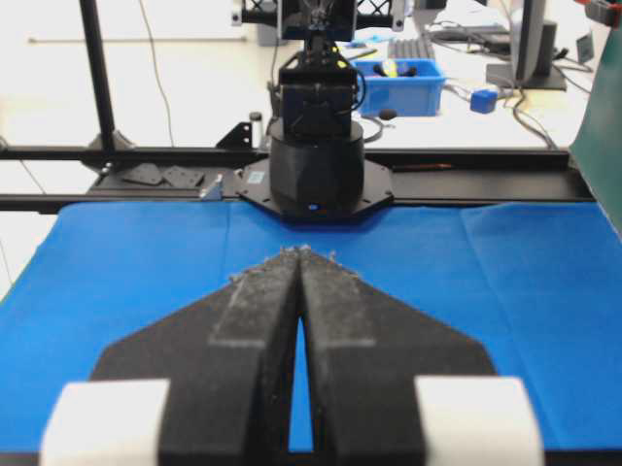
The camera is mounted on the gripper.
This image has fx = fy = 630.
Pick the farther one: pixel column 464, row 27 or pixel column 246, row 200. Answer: Pixel column 464, row 27, I'd say.
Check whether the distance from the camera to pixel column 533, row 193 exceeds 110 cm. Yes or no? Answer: no
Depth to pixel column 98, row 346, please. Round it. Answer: Close to 57 cm.
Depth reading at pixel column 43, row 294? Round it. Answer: The camera is 64 cm from pixel column 43, row 294.
